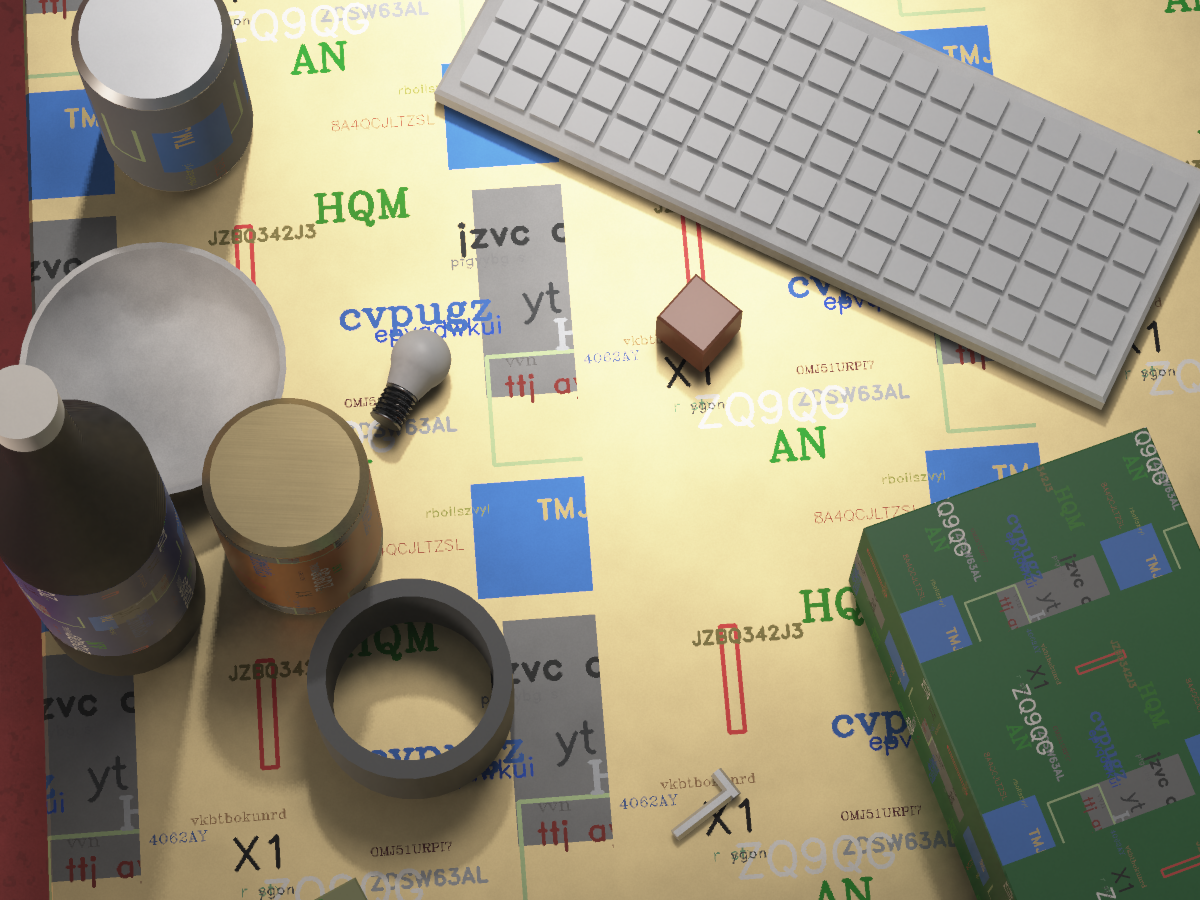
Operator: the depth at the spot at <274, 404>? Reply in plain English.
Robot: 1.48 m from the camera.
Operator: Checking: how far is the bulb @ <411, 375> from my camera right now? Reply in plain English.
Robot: That's 1.57 m.
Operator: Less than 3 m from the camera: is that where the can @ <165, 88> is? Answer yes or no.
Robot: yes
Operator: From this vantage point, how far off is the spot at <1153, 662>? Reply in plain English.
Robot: Depth: 1.46 m.
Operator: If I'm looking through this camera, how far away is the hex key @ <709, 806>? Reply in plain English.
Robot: Somewhere near 1.53 m.
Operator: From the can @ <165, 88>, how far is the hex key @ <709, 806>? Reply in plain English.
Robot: roughly 0.41 m
